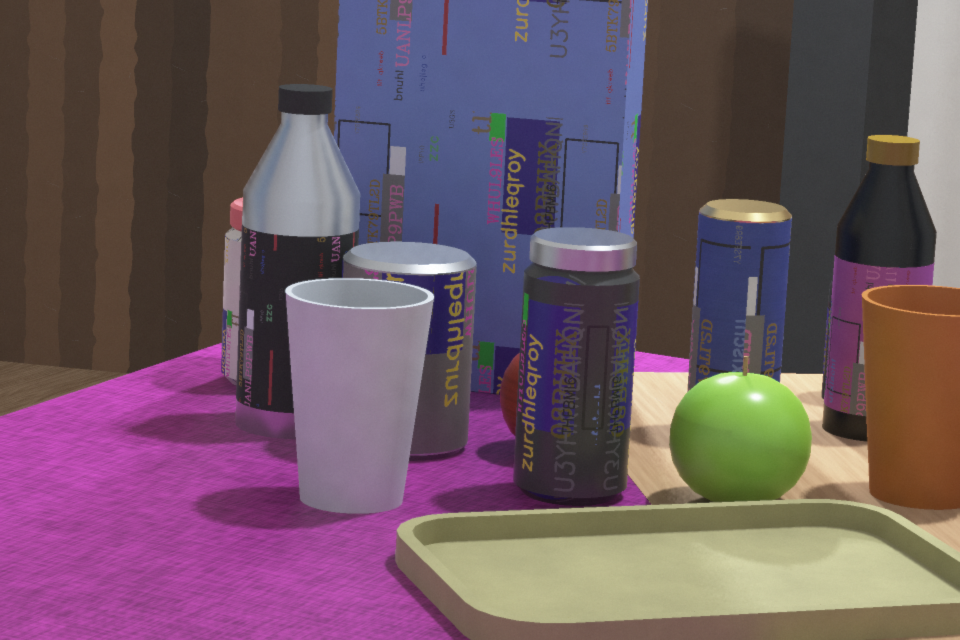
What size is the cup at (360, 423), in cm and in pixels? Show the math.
True size ≈ 12.7 cm
Endpoints: (360, 279), (360, 513)
Apparent size = 513 - 279 = 234 px
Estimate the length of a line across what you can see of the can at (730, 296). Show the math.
True size ≈ 5.2 cm
Endpoints: (694, 294), (785, 300)
Apparent size = sqrt((785 - 694)^2 + (300 - 294)^2) = 91 px
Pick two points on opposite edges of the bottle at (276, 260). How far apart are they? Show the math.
True size ≈ 5.7 cm
Endpoints: (241, 259), (342, 263)
Apparent size = sqrt((342 - 241)^2 + (263 - 259)^2) = 101 px
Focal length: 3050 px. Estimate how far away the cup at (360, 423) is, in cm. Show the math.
Depth = focal length * true size / apparent size = 3050 * 12.7 / 234 = 165.5 cm
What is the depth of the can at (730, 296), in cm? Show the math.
Depth = focal length * true size / apparent size = 3050 * 5.2 / 91 = 174.3 cm
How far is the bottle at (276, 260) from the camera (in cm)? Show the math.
Depth = focal length * true size / apparent size = 3050 * 5.7 / 101 = 172.1 cm
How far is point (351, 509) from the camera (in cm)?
156.8
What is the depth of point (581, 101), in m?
1.792
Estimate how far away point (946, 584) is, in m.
1.485
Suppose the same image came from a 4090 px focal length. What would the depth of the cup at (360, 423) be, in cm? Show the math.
Depth = focal length * true size / apparent size = 4090 * 12.7 / 234 = 222.0 cm
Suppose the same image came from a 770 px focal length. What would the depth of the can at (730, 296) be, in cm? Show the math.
Depth = focal length * true size / apparent size = 770 * 5.2 / 91 = 44.0 cm
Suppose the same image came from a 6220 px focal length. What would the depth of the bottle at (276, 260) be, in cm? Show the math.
Depth = focal length * true size / apparent size = 6220 * 5.7 / 101 = 351.0 cm
